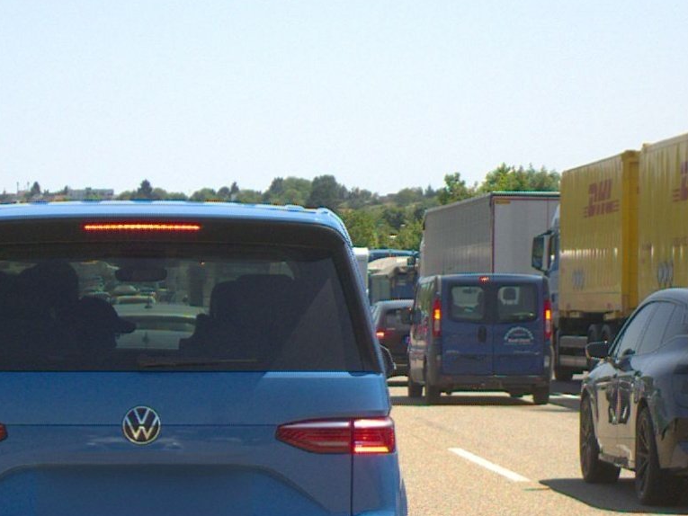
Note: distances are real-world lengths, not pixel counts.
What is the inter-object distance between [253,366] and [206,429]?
0.90ft

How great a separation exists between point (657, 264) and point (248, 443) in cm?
4113

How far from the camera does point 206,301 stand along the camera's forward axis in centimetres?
1034

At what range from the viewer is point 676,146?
49.1 metres

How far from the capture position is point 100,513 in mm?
10402

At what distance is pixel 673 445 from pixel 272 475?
1378 cm

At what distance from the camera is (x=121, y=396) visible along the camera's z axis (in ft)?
33.9

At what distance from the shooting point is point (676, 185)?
4872 centimetres

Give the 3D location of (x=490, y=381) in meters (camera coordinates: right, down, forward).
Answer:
(2.16, 1.81, 45.60)

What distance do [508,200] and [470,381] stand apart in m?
26.7

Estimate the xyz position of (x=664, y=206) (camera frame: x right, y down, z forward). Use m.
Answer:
(5.27, -0.84, 51.20)

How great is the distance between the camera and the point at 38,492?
34.0 feet

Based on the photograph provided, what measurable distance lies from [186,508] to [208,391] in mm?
400

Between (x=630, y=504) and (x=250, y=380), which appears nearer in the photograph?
(x=250, y=380)

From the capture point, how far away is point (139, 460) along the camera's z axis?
1033cm

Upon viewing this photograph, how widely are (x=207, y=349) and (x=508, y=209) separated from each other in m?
59.5

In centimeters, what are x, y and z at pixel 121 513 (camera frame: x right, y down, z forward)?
(-75, 86, 1040)

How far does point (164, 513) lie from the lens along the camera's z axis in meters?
10.4

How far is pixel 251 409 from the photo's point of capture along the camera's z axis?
10.4 metres

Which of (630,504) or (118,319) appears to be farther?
(630,504)
